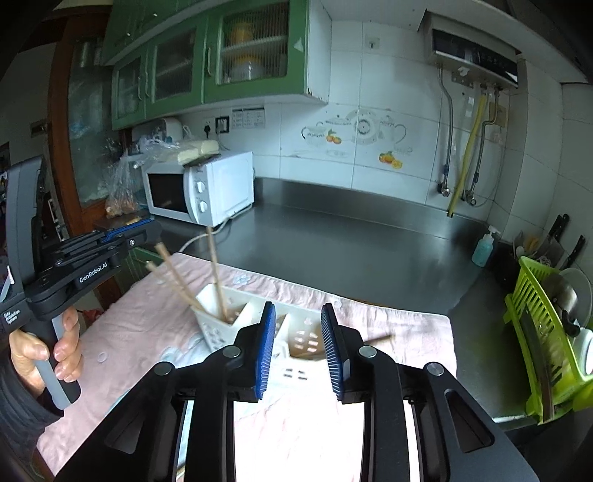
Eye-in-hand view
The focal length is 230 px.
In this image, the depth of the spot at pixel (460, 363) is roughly 35.3 centimeters.
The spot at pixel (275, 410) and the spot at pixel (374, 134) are 93.4 centimeters apart.
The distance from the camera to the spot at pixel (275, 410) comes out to 29.5 centimeters.
